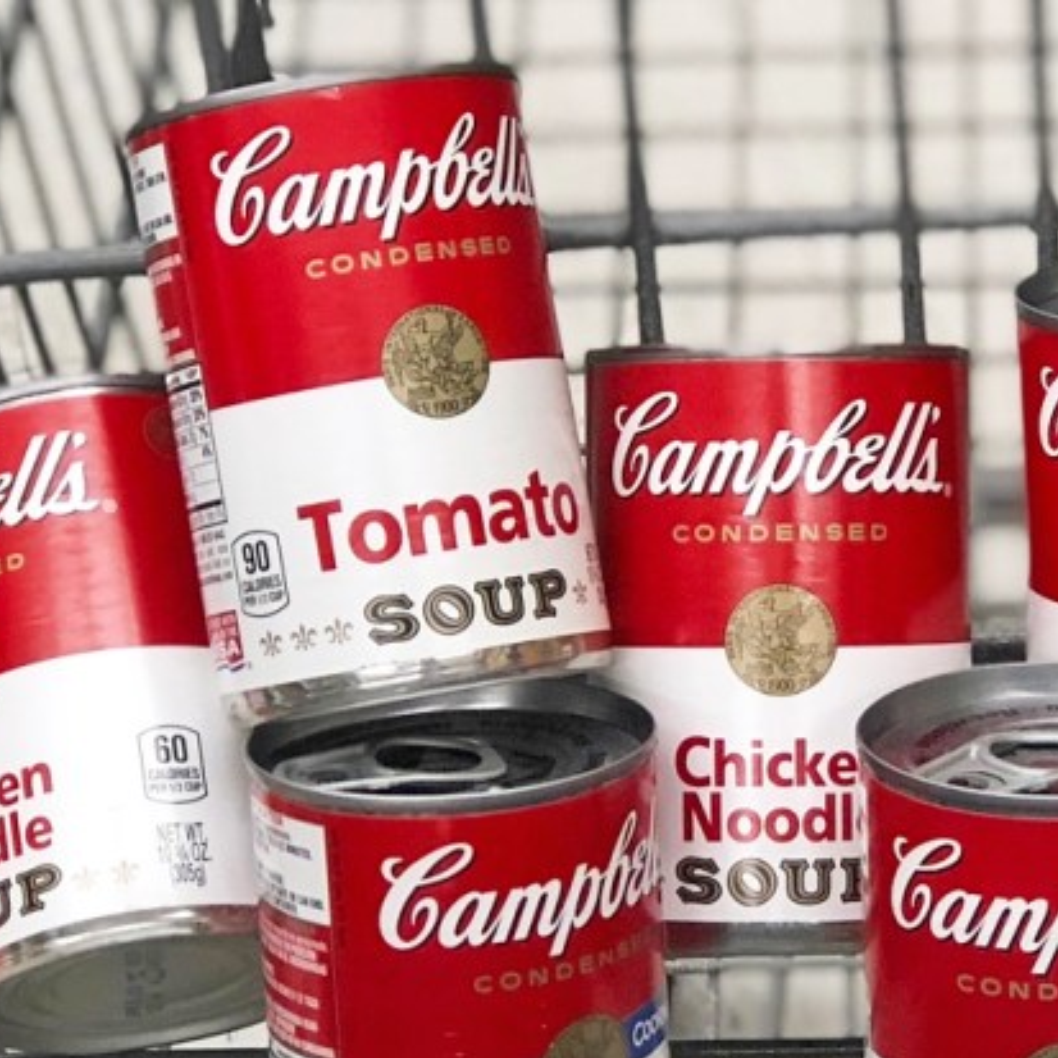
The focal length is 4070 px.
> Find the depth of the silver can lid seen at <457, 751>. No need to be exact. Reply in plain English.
The camera sees the silver can lid seen at <457, 751> at a depth of 26 inches.
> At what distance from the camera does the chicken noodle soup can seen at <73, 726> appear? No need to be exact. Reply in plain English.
The range from the camera to the chicken noodle soup can seen at <73, 726> is 26 inches.
